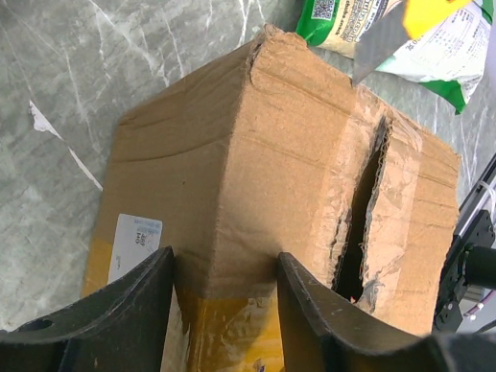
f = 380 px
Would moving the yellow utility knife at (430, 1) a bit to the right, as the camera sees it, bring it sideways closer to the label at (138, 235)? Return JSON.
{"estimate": "no"}
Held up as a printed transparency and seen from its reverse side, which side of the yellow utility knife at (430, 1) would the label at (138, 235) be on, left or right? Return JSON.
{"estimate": "right"}
